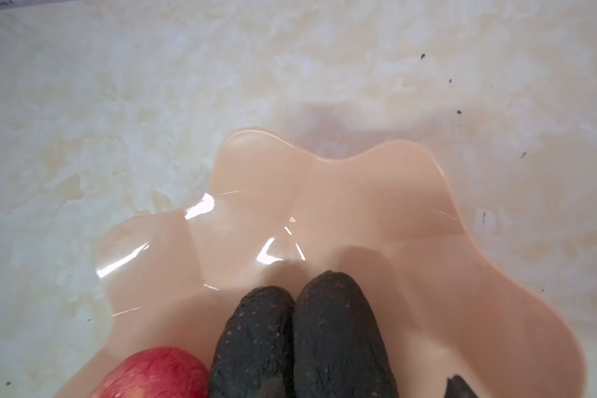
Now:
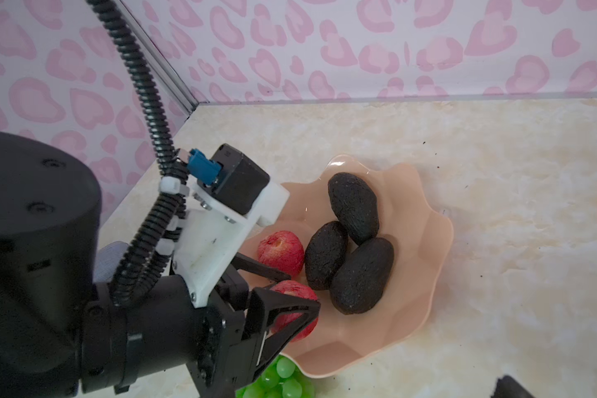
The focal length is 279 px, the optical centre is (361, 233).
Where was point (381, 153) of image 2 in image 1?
[339, 88]
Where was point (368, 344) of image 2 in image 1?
out of view
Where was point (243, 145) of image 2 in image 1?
[77, 92]
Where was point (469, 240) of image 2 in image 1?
[546, 282]
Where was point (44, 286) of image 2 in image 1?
out of view
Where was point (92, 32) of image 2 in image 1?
out of view
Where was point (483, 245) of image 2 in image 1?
[575, 293]
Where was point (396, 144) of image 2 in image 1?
[367, 64]
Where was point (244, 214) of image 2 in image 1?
moved
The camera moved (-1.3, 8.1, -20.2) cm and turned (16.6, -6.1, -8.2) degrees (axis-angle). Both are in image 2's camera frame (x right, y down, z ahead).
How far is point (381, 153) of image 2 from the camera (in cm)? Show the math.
In image 1: (339, 88)
Lens distortion: small, but non-square pixels can throw off triangulation
Estimated depth ~ 45.2 cm
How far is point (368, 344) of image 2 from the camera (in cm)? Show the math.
In image 1: out of view, so can't triangulate
Estimated depth ~ 26.8 cm
